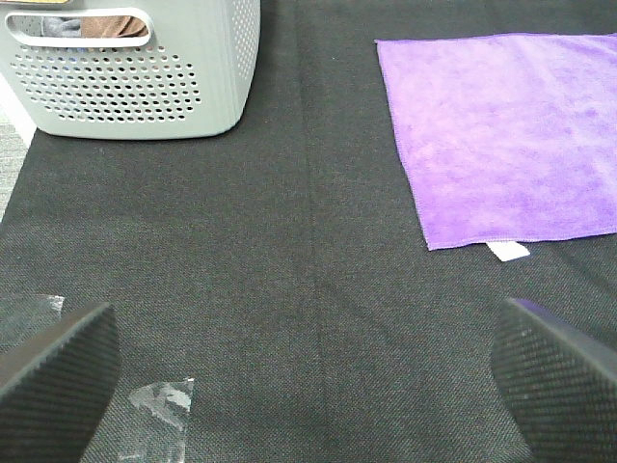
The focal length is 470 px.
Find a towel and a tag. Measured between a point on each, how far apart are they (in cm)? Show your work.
Towel: at (504, 120), depth ≈ 53.9 cm
Tag: at (506, 250), depth ≈ 43.3 cm
Offset in the image plane ≈ 14.4 cm
Depth offset = 53.9 - 43.3 = 10.6 cm
Distance = √(offset in the image plane² + depth offset²) = √(14.4² + 10.6²) = 17.9 cm
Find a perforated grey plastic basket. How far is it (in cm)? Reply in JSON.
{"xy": [174, 82], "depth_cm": 46.1}
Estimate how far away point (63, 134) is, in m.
0.521
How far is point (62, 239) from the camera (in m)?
0.447
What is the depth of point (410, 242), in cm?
44.0
